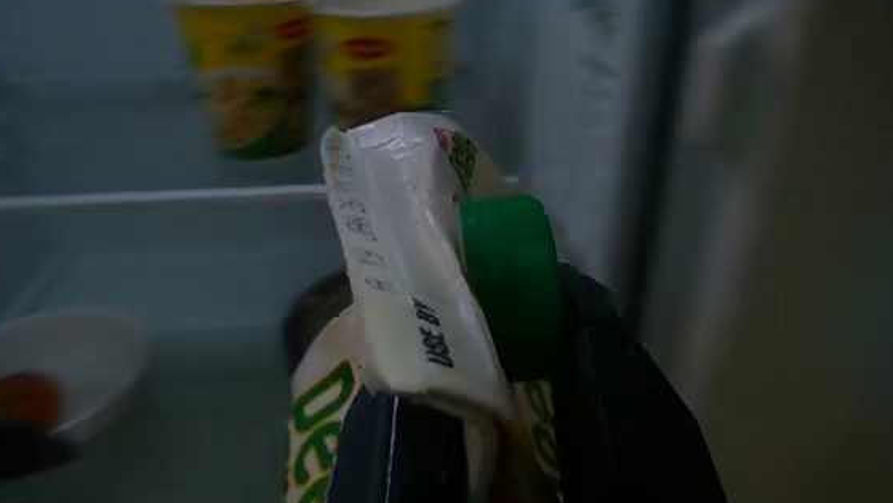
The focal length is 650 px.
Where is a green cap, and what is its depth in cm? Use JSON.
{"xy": [509, 281], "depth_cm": 8.6}
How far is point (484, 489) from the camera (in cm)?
6.9
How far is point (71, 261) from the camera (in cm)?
63.8
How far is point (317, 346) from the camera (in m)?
0.125
